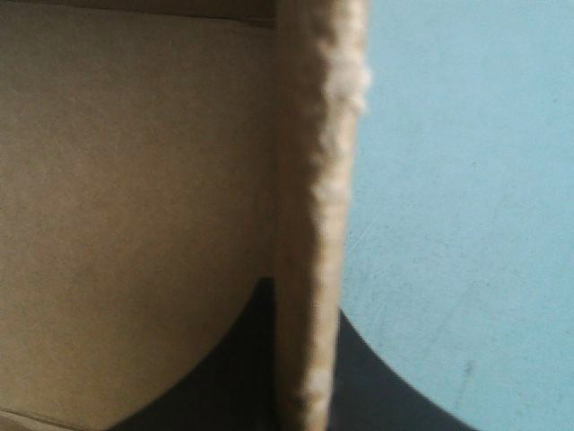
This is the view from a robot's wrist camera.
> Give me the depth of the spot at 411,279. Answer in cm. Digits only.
31.0
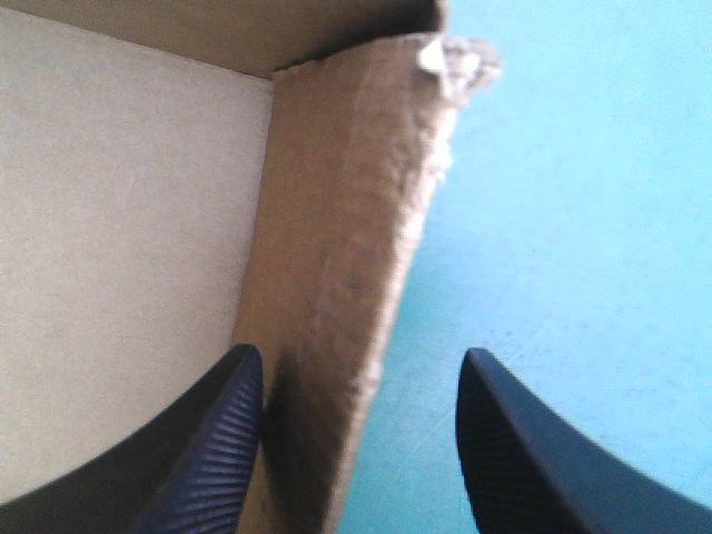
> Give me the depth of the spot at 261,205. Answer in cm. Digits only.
17.1
